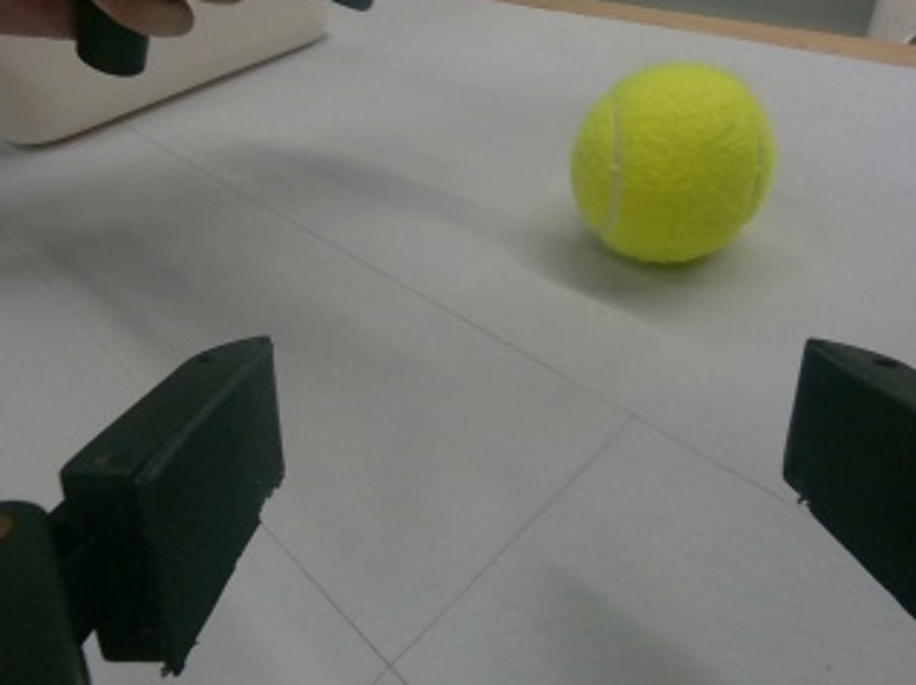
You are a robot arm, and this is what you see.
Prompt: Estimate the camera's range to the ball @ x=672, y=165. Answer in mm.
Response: 190 mm from the camera.

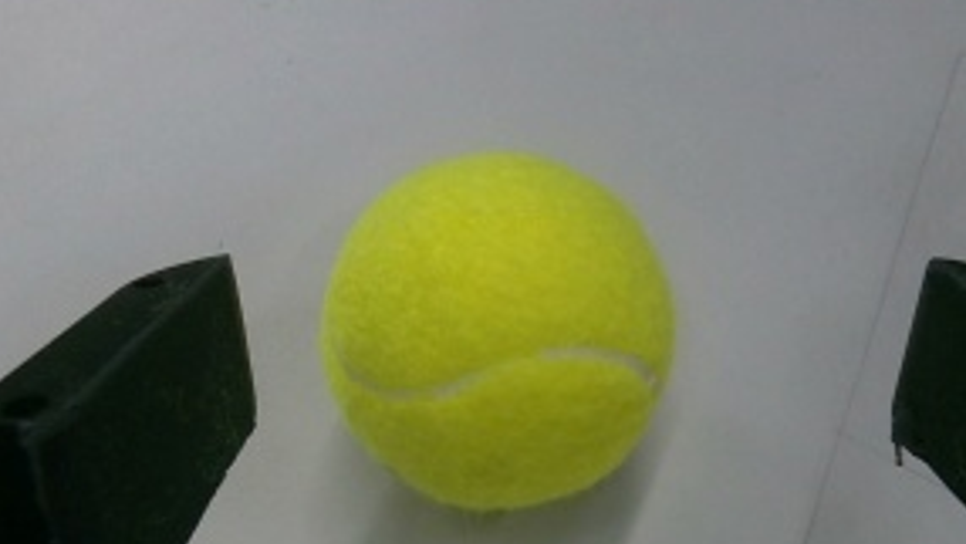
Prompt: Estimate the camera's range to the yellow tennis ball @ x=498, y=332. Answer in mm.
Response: 112 mm from the camera.

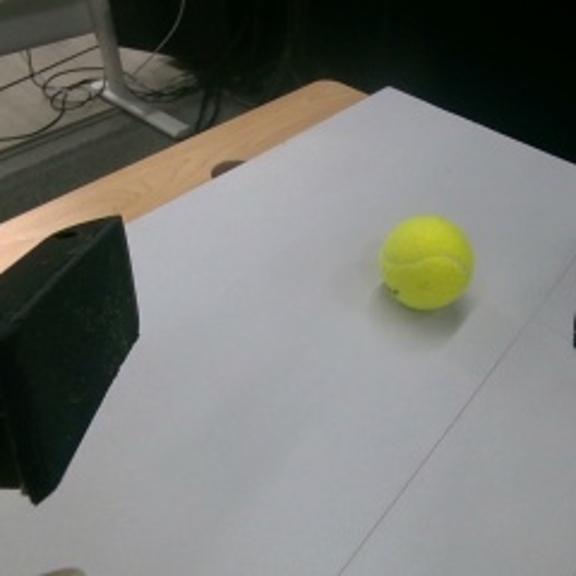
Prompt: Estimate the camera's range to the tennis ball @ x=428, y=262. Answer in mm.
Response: 348 mm from the camera.

